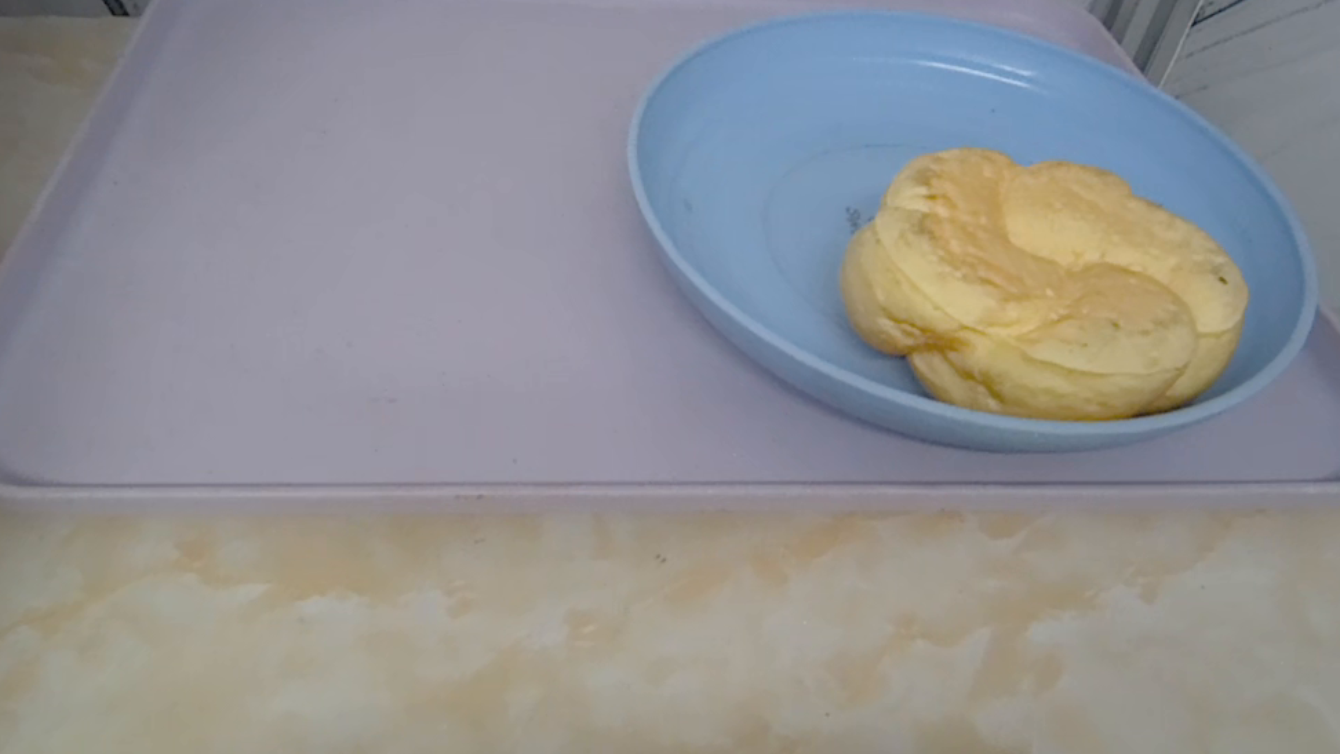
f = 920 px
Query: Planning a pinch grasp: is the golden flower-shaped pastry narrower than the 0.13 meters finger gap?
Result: yes
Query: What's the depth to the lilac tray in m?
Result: 0.254 meters
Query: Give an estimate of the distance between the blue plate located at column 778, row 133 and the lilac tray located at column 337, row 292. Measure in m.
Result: 0.153 meters
